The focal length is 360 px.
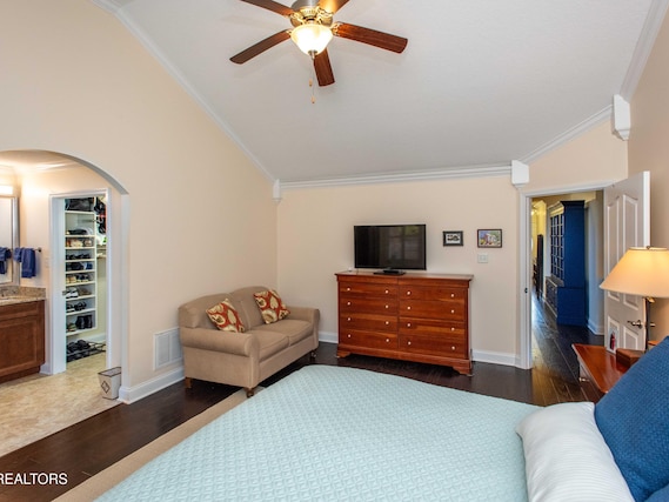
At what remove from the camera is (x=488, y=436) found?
1546 mm

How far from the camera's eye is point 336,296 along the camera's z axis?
529 cm

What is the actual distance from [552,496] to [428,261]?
12.6ft

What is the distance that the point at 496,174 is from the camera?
4382 millimetres

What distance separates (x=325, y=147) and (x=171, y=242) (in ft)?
6.93

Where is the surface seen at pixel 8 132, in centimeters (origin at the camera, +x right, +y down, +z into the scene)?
(-226, -83, 255)

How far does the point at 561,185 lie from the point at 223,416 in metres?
3.82

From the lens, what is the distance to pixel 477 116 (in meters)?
3.60

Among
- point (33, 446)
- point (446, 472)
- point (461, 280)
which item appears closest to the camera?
point (446, 472)

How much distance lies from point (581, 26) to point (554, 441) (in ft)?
9.13

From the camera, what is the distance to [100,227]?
17.0ft

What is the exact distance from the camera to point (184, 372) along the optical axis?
3897mm

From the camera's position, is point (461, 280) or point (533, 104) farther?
point (461, 280)

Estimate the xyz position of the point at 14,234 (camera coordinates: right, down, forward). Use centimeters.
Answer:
(-372, -19, 426)

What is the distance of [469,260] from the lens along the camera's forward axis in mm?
4556

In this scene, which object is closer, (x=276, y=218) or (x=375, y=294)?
(x=375, y=294)

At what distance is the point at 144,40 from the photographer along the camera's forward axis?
11.3 ft

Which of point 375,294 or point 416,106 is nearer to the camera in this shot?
point 416,106

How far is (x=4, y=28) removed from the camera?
8.27ft

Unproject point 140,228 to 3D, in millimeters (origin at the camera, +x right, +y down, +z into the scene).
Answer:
(-1852, -214, 3489)

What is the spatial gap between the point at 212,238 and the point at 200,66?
183 cm

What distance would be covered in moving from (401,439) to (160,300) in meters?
3.00

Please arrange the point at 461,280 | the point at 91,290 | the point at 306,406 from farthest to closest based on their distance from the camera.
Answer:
the point at 91,290 → the point at 461,280 → the point at 306,406
